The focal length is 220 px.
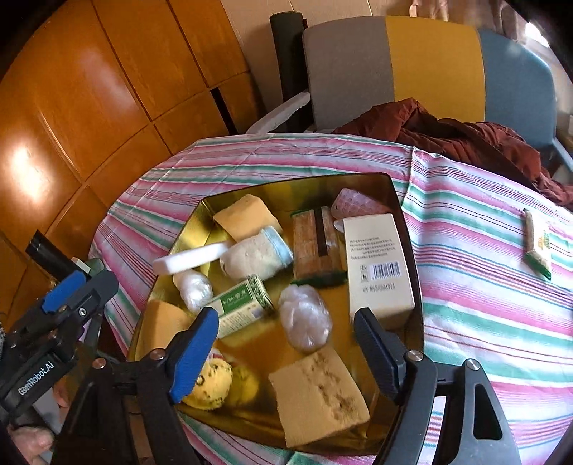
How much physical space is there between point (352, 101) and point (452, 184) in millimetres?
686

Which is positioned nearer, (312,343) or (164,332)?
(312,343)

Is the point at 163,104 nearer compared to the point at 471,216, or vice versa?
the point at 471,216

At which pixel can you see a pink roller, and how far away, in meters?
(355, 204), 0.237 meters

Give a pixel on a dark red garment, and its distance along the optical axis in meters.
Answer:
(448, 136), 0.349 meters

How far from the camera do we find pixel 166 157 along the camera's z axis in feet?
2.679

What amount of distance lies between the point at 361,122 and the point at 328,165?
22.7cm

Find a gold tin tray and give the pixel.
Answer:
[294, 179]

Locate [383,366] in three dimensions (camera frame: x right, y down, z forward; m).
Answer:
(0.039, 0.046, 0.073)

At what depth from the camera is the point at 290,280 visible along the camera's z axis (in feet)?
0.794

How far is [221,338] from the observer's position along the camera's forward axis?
22.3 cm

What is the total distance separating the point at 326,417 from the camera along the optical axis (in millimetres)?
113

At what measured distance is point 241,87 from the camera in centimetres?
101.0

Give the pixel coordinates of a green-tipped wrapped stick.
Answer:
[535, 247]

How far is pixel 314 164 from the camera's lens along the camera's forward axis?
36.9 centimetres

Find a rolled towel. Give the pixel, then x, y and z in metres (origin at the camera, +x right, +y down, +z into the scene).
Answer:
(256, 254), at (-0.029, 0.004, 0.225)

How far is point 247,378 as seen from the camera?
18.9 cm

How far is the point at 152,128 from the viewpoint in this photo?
27.88 inches

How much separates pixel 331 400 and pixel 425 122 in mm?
573

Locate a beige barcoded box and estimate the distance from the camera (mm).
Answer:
(378, 261), 165 mm

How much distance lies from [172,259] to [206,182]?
0.998ft

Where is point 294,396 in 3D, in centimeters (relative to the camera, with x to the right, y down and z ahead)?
(0.6, 10.1, 13.0)

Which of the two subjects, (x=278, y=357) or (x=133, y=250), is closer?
(x=278, y=357)
